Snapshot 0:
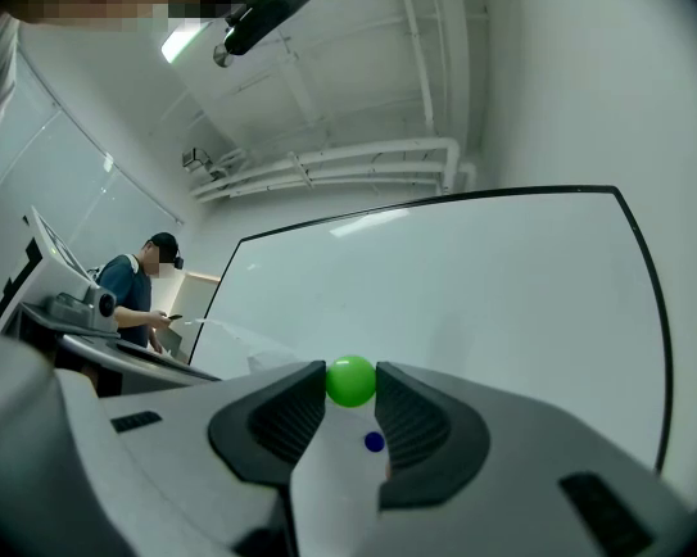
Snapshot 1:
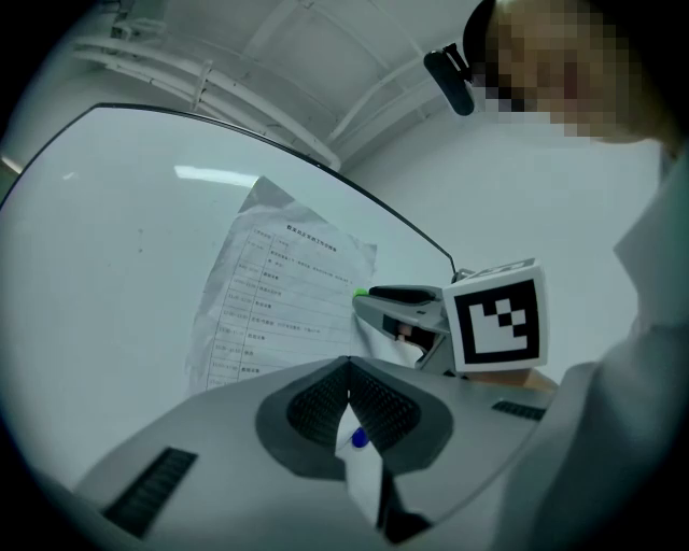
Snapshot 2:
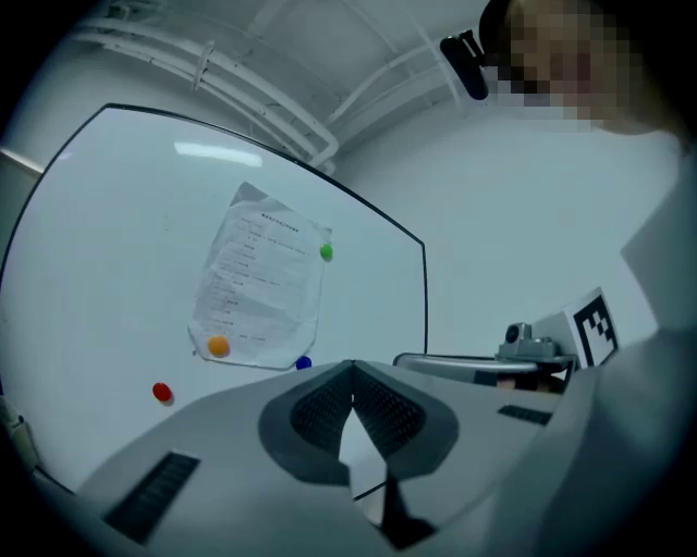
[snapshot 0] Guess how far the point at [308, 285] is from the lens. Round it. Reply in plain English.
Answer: Maybe 44 centimetres.
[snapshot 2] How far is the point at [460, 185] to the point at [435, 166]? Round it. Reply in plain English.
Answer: ~29 centimetres
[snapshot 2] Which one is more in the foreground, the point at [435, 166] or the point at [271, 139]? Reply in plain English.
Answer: The point at [435, 166], it seems.
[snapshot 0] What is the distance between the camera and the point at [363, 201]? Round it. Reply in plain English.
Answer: The depth is 177 centimetres.
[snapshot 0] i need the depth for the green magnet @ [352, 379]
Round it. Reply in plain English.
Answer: The green magnet @ [352, 379] sits about 11 centimetres away.
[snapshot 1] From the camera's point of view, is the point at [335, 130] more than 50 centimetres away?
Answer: yes
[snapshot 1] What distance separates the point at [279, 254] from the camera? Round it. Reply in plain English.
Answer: The point at [279, 254] sits about 18 centimetres away.
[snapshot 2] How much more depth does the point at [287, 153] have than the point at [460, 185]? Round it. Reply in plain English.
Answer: 50 centimetres behind.
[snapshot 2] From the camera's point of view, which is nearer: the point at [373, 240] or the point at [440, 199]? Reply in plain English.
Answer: The point at [373, 240], it seems.
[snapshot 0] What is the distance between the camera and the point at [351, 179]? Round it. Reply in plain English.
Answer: Looks like 175 centimetres.
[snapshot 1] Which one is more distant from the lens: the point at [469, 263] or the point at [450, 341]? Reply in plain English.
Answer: The point at [469, 263] is deeper.
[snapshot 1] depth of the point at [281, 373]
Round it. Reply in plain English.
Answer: It's about 8 centimetres away.
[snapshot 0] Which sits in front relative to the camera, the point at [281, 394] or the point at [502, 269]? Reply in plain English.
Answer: The nearer one is the point at [281, 394].
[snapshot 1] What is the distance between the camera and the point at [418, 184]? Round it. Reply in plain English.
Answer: 112 centimetres.
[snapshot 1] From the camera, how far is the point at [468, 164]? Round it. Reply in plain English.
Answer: About 86 centimetres.
